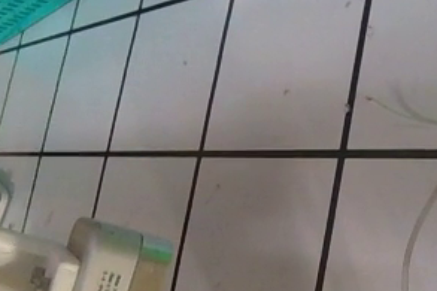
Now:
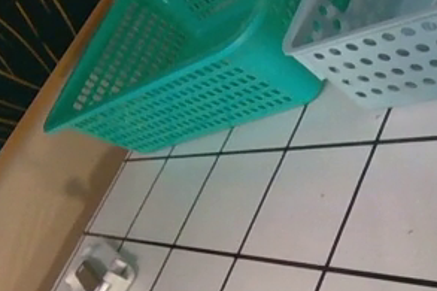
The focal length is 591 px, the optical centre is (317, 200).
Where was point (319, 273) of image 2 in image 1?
[195, 161]
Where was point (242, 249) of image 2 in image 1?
[111, 145]
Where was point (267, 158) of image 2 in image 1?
[121, 28]
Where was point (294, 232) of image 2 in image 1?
[161, 114]
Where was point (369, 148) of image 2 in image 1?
out of view
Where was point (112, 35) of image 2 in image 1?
out of view
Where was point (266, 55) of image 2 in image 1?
out of view
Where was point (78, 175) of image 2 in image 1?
out of view
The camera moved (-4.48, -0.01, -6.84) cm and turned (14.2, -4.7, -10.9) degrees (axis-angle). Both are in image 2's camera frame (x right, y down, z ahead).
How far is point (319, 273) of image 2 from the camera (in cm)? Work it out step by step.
Match in image 1: (195, 161)
Lens distortion: small
Corrected for the turn = (195, 161) rotated by (-14.2, 4.7, 10.9) degrees = (239, 290)
Parallax in x = 239 − 319 = -80 px
Pixels from centre = 239 − 317 = -78 px
Depth = (focal length × move right − pixels from centre × move ahead) / parallax = (591 × (-4.48) − (-78) × (-6.84)) / (-80) = (-2647.68 − 533.52) / (-80) = -3181.2 / (-80) = 39.8 cm
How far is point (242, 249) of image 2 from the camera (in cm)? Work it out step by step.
Match in image 1: (111, 145)
Lens distortion: small
Corrected for the turn = (111, 145) rotated by (-14.2, 4.7, 10.9) degrees = (164, 258)
Parallax in x = 164 − 242 = -78 px
Pixels from centre = 164 − 317 = -153 px
Depth = (focal length × move right − pixels from centre × move ahead) / parallax = (591 × (-4.48) − (-153) × (-6.84)) / (-78) = (-2647.68 − 1046.52) / (-78) = -3694.2 / (-78) = 47.4 cm
